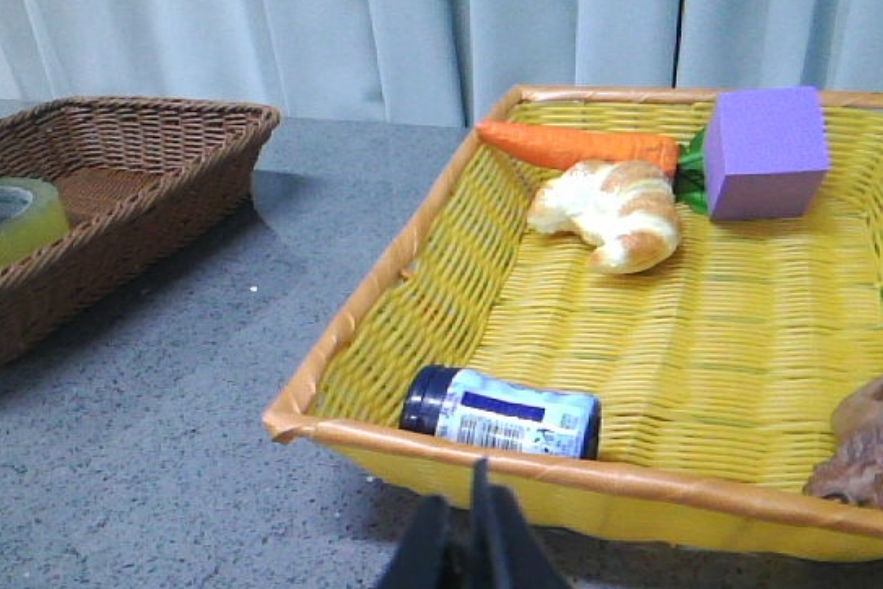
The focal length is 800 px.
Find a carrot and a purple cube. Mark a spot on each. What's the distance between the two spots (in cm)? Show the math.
Carrot: at (542, 145), depth ≈ 52.8 cm
Purple cube: at (766, 153), depth ≈ 48.2 cm
Difference in the image plane ≈ 13.0 cm
Depth difference = 52.8 - 48.2 = 4.6 cm
Total distance = √(difference in the image plane² + depth difference²) = √(13.0² + 4.6²) = 13.8 cm
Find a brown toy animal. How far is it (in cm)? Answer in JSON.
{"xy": [882, 467], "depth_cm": 29.4}
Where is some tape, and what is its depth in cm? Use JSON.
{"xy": [25, 218], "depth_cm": 48.7}
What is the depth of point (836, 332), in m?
0.431
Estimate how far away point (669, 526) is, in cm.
29.5
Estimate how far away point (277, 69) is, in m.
0.824
